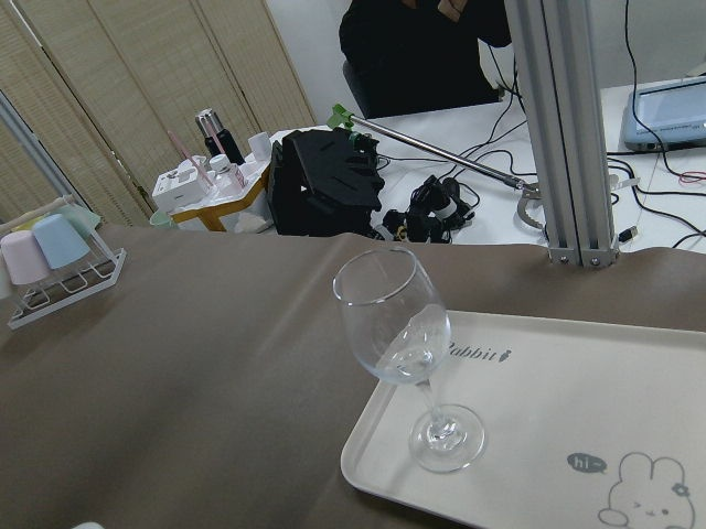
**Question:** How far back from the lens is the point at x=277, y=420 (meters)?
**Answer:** 0.556 meters

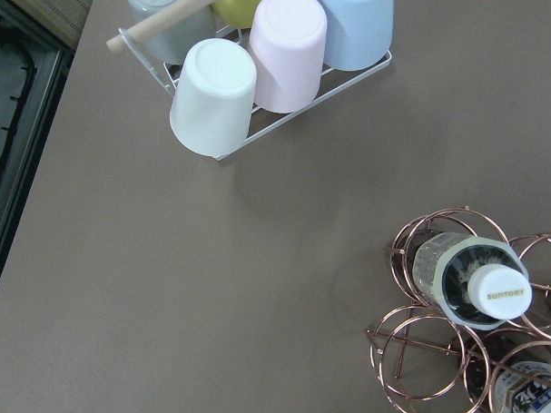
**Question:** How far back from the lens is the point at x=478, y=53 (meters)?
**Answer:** 0.472 meters

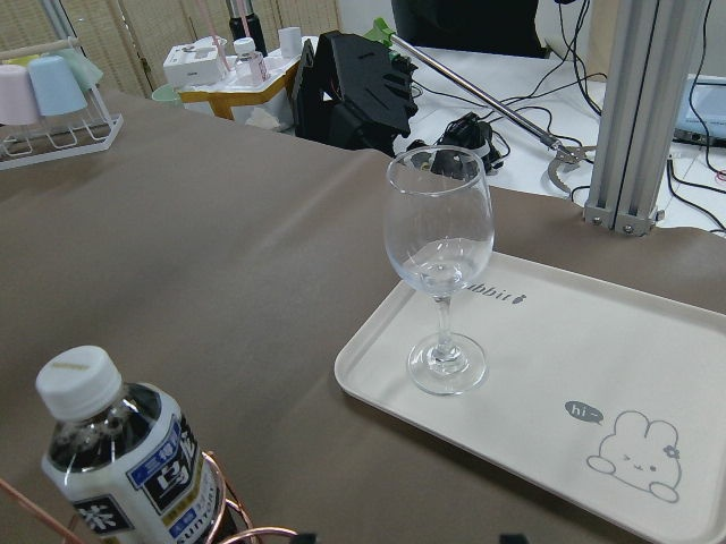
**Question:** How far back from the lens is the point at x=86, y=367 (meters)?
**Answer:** 0.225 meters

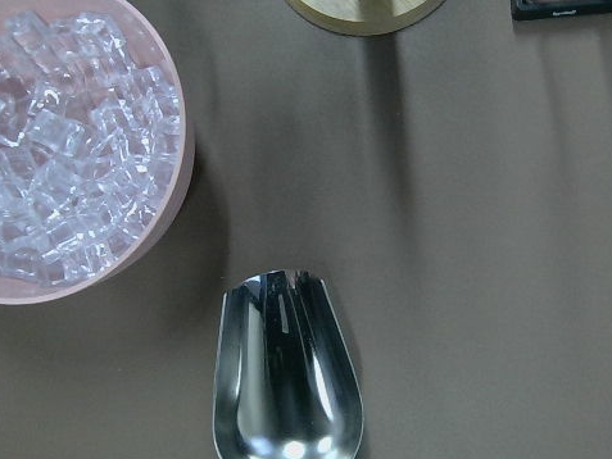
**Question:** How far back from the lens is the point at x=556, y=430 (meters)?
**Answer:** 0.385 meters

